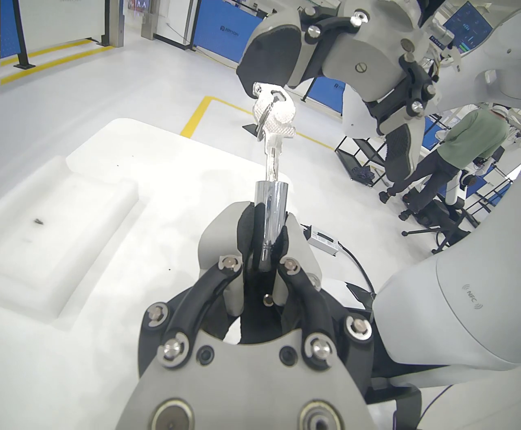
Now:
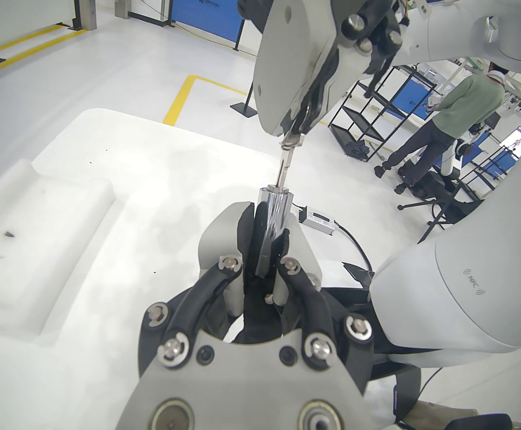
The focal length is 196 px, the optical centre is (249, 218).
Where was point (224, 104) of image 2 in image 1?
[237, 124]
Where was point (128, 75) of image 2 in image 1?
[149, 91]
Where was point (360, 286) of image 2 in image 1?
[362, 306]
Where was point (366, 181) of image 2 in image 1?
[371, 206]
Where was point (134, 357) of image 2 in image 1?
hidden
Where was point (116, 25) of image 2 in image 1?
[142, 45]
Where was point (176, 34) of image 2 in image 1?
[196, 58]
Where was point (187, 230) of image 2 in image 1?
[201, 234]
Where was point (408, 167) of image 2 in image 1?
[412, 195]
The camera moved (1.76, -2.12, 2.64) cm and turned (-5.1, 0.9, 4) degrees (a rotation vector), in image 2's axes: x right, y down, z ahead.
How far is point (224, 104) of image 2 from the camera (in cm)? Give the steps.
Same point in image 1: (237, 124)
Lens distortion: small
Without the rotation = (237, 124) rotated by (5.1, -0.9, -4) degrees = (226, 103)
Shift in x = 226 − 224 = 2 px, too small to triangulate
Depth by eye ≈ 224.0 cm
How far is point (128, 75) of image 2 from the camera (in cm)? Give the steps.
Same point in image 1: (149, 91)
Lens distortion: too large to triangulate
Depth by eye ≈ 196.1 cm
